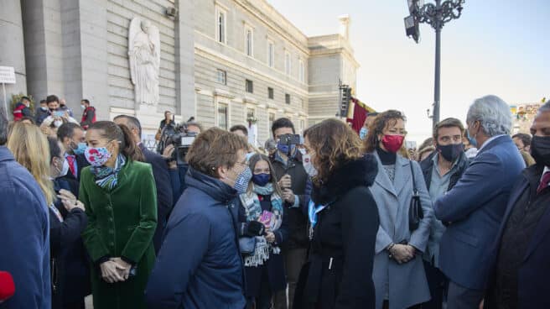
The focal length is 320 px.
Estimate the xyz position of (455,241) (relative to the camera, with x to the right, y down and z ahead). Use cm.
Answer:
(143, 69, 254)

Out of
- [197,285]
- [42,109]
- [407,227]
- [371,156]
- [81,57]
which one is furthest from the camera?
[81,57]

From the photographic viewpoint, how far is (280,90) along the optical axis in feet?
109

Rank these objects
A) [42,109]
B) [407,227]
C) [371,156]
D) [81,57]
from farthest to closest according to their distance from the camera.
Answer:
1. [81,57]
2. [42,109]
3. [407,227]
4. [371,156]

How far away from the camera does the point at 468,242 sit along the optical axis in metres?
2.45

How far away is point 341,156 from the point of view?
2.12m

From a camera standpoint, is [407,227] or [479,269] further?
[407,227]

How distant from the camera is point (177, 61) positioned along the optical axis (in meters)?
15.9

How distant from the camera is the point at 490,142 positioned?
8.07 ft

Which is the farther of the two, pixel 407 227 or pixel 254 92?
pixel 254 92

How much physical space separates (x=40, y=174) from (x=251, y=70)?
2629 centimetres

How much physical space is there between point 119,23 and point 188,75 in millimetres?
4170

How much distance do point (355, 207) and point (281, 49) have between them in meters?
33.3

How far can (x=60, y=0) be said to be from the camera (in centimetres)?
1116

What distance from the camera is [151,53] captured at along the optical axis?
14.1 m

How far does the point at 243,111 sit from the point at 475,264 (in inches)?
976

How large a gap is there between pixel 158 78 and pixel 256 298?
13.3 metres

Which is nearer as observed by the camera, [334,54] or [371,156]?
[371,156]

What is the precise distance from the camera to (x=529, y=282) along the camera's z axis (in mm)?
1704

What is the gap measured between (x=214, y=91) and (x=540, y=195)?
21.7 meters

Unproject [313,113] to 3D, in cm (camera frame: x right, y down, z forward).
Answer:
(496, -517, 4084)

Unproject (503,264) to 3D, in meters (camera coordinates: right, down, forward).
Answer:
(1.40, 0.67, 1.96)

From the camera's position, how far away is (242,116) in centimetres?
2628
